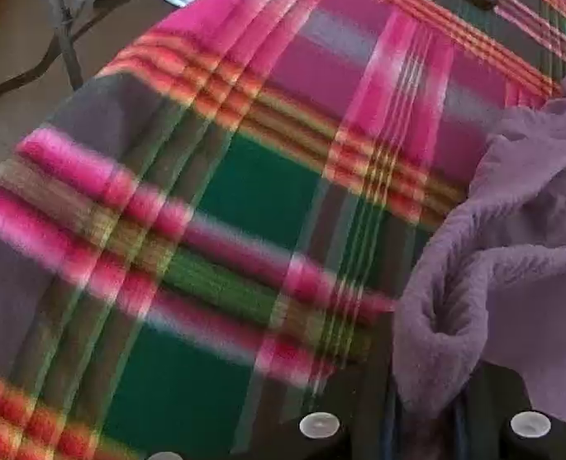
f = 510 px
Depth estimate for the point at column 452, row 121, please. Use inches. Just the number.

9.3

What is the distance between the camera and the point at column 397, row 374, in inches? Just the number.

3.7

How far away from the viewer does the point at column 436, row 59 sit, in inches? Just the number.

10.1

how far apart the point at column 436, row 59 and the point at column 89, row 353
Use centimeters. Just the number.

22.4

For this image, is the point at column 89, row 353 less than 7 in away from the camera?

yes

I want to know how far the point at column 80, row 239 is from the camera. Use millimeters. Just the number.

155

